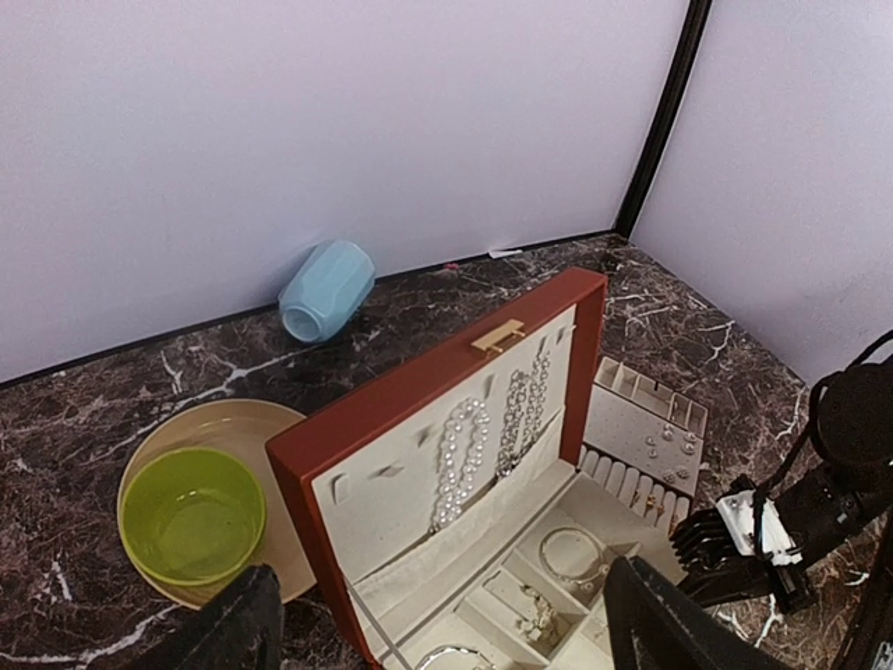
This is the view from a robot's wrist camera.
Measured only along the gripper's pointing direction, how far away from the fingertips is the case located at (410, 589)?
A) 12cm
B) 39cm
C) 22cm
D) 69cm
A
Need the left-right offset of the plate located at (233, 426) wrt the fingertips.
A) left 19cm
B) right 19cm
A
What lateral correction lines the TCP up with the green bowl located at (193, 517)?
A) right 19cm
B) left 19cm
B
